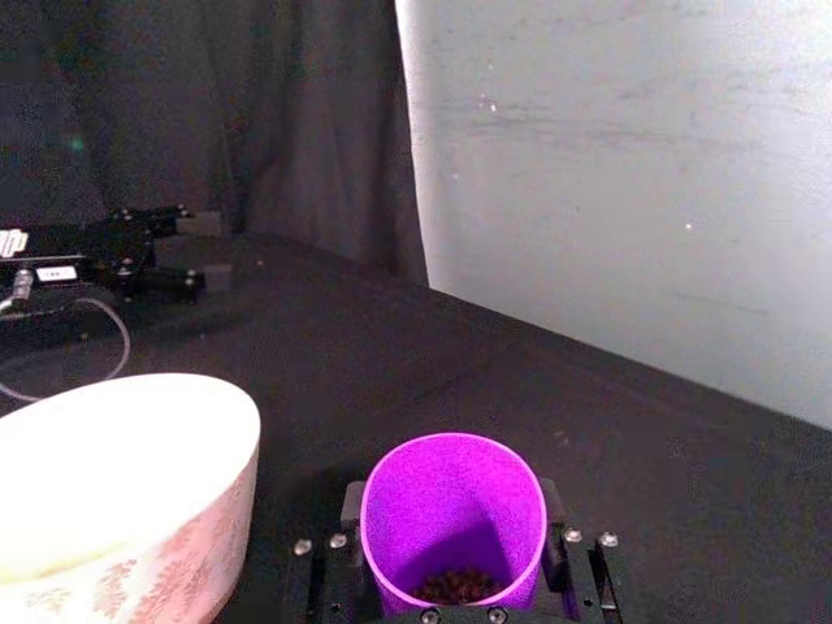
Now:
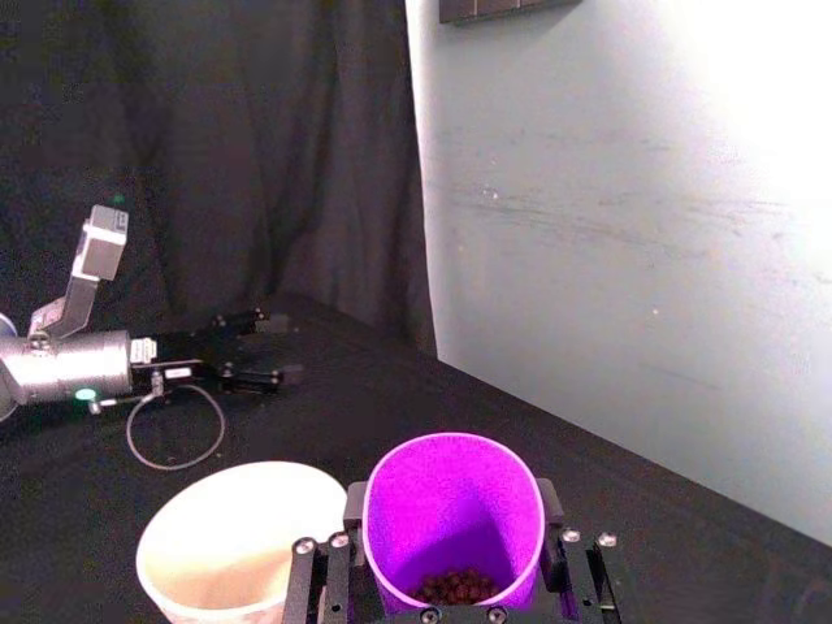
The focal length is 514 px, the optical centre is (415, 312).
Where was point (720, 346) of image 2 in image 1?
[772, 260]
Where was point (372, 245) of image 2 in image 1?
[353, 176]
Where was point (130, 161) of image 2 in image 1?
[53, 64]
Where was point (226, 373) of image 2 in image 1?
[122, 271]
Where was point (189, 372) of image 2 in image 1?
[73, 273]
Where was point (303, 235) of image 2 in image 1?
[273, 166]
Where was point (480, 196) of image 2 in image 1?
[475, 111]
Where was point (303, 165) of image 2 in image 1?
[269, 80]
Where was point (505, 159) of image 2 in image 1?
[503, 60]
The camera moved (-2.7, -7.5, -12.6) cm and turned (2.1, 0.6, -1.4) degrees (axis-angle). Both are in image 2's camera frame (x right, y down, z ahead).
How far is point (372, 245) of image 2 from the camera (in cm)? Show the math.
Match in image 1: (353, 176)
Lens distortion: small
Without the rotation = (353, 176) rotated by (-2.1, -0.6, 1.4) degrees = (351, 194)
Shift in y = 194 - 245 = -51 px
Pixels from centre = 194 - 312 = -118 px
Depth = (focal length * move down - pixels from centre * move ahead) / shift = (514 * (-7.5) - (-118) * (-12.6)) / (-51) = (-3855 - 1486.8) / (-51) = -5341.8 / (-51) = 104.7 cm
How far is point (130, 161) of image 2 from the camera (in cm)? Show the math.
Match in image 1: (53, 64)
Lens distortion: small
Without the rotation = (53, 64) rotated by (-2.1, -0.6, 1.4) degrees = (57, 76)
Shift in y = 76 - 161 = -85 px
Pixels from centre = 76 - 312 = -236 px
Depth = (focal length * move down - pixels from centre * move ahead) / shift = (514 * (-7.5) - (-236) * (-12.6)) / (-85) = (-3855 - 2973.6) / (-85) = -6828.6 / (-85) = 80.3 cm
